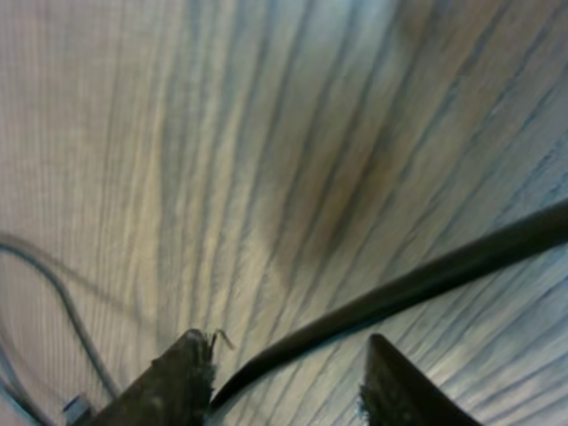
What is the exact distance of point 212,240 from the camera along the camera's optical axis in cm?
14.5

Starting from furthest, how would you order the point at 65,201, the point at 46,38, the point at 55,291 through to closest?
the point at 55,291 > the point at 65,201 > the point at 46,38

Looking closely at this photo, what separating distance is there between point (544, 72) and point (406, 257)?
6.0cm

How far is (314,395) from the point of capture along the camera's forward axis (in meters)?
0.163

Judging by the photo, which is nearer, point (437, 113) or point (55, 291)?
point (437, 113)

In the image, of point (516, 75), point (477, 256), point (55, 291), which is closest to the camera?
point (516, 75)

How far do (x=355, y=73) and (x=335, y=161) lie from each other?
25 millimetres

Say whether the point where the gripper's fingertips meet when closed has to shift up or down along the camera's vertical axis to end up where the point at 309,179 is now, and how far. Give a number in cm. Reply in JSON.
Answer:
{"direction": "up", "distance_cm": 4.5}

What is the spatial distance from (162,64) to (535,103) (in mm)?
103

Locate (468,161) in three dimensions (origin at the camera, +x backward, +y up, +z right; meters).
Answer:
(-0.097, 0.013, 0.048)

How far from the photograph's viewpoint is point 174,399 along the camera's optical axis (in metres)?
0.065

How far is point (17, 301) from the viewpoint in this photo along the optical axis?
22.8 centimetres

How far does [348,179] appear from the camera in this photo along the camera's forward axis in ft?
0.369

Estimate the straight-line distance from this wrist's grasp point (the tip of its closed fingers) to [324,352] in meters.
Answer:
0.059

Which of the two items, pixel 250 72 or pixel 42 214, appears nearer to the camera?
pixel 250 72

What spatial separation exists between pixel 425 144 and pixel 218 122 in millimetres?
62

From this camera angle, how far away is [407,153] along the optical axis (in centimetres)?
10.3

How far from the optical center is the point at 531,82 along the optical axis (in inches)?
3.33

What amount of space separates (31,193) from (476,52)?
18.3cm

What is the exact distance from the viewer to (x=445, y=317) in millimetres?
121

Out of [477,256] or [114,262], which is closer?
[477,256]

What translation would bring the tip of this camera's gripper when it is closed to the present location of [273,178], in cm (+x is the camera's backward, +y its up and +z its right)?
(-2.7, 4.5, -0.5)

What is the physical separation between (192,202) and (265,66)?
5.7 centimetres

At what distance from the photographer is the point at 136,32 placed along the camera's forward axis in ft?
0.385

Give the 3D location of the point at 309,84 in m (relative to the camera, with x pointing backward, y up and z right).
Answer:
(-0.104, 0.035, 0.007)

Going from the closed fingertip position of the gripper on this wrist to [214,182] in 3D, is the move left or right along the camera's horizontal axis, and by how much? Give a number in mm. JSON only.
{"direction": "left", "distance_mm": 26}

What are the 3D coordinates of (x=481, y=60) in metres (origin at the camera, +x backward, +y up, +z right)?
(-0.086, 0.035, 0.045)
